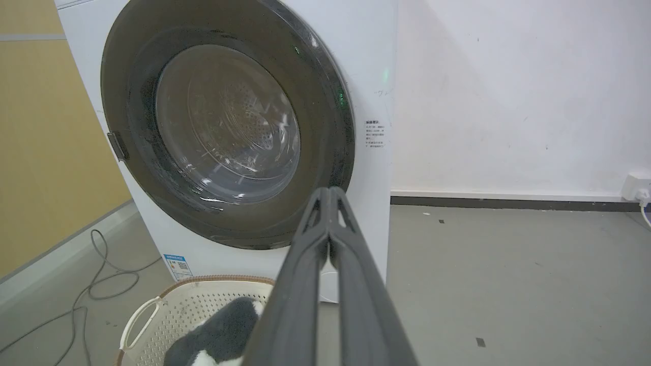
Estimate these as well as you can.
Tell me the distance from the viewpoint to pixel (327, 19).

Pixel (327, 19) sits about 34.4 centimeters away.

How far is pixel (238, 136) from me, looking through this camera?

It's 51.4 centimeters away.

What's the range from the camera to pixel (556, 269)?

It's roughly 68.5 centimeters from the lens.

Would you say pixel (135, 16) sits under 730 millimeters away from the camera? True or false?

true

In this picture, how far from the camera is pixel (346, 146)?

The camera is 37.9 centimeters from pixel (346, 146).

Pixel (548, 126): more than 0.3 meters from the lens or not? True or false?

true

